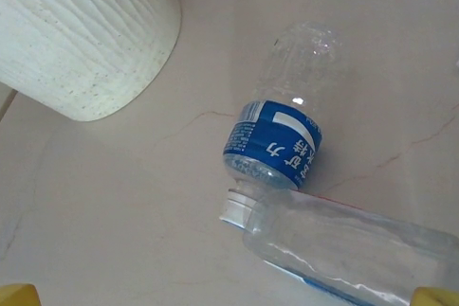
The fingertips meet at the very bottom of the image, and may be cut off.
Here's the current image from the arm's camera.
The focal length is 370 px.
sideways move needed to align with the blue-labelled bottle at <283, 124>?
Right 0.040 metres
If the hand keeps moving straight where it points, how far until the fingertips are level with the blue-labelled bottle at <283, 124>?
Around 0.171 metres
